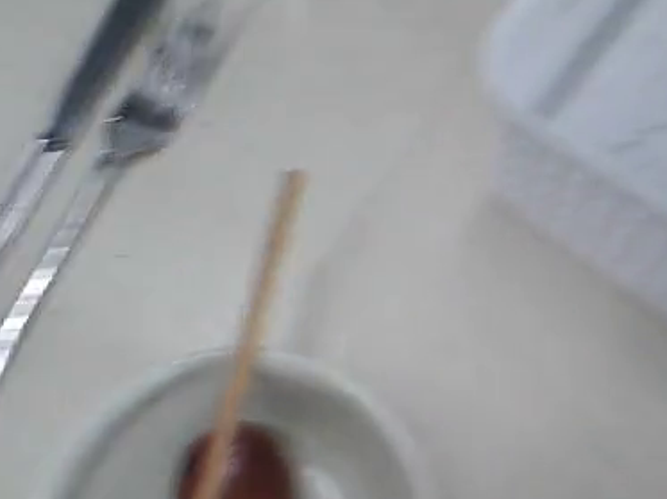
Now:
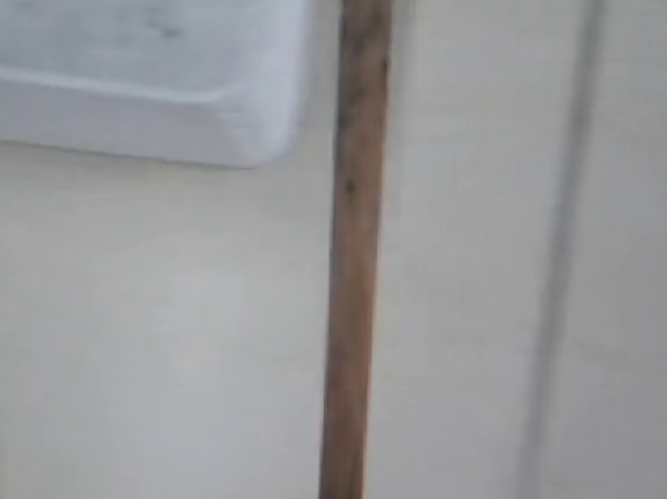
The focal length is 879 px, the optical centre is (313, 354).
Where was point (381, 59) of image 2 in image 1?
moved
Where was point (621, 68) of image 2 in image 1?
out of view
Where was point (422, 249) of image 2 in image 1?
out of view
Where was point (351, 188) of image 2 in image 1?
moved
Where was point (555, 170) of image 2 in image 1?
out of view
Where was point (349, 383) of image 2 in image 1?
moved
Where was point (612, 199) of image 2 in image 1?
out of view
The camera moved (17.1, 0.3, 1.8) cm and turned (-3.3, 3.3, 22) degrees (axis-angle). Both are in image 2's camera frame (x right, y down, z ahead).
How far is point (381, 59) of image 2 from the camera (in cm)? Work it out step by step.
Match in image 1: it moved, so can't triangulate
Estimated depth ~ 9.9 cm
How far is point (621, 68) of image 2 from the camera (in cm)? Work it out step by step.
Match in image 1: out of view, so can't triangulate
Estimated depth ~ 27.6 cm
